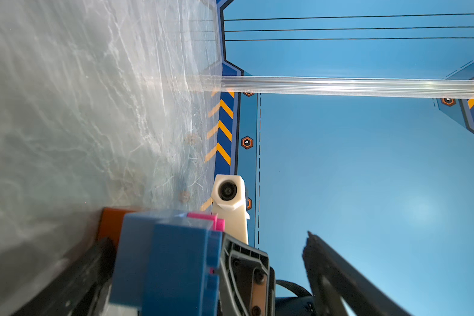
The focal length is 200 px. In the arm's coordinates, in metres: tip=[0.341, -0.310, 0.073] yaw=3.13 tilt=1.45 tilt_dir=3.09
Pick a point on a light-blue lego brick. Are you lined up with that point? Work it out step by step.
Light-blue lego brick: pixel (181, 285)
Going straight down, the gripper lands at: (108, 234)
Error right in the image ≈ -0.022 m, after correcting for the viewing angle (in raw pixels, the point is right of the landing spot)
Error up in the image ≈ 0.011 m, after correcting for the viewing angle (in raw pixels, the point is below the landing spot)
Image right, in the arm's axes = (cos(yaw), sin(yaw)) = (cos(3.13), sin(3.13)) = (-1.000, 0.012)
Image up, in the arm's axes = (-sin(yaw), cos(yaw)) = (-0.012, -1.000)
Move = error right · image right + error up · image up = -0.022 · (-1.000, 0.012) + 0.011 · (-0.012, -1.000) = (0.022, -0.011) m
Target = tip + move = (0.341, -0.310) + (0.022, -0.011) = (0.363, -0.321) m
Length of the move = √(0.022² + (-0.011)²) = 0.025 m
Lined up (within 0.02 m)? 0.025 ≥ 0.02, so no
